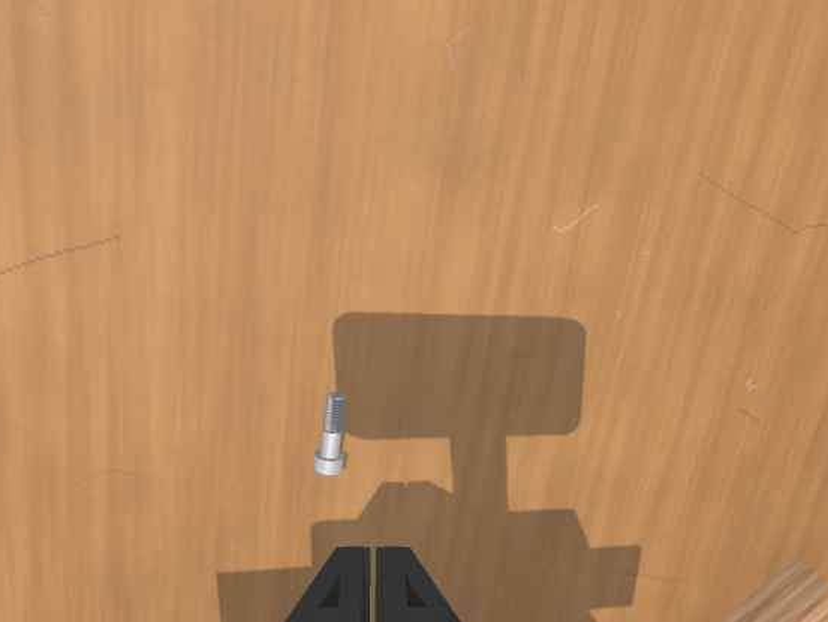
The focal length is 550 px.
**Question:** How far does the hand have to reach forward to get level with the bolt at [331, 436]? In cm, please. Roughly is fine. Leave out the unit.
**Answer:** 5

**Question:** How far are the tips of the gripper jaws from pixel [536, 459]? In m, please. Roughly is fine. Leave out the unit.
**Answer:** 0.08

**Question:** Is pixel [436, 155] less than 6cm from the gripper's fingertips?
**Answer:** no

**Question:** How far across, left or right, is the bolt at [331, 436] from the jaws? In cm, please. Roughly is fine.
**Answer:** 1 to the left

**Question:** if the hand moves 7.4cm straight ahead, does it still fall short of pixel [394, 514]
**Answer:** no

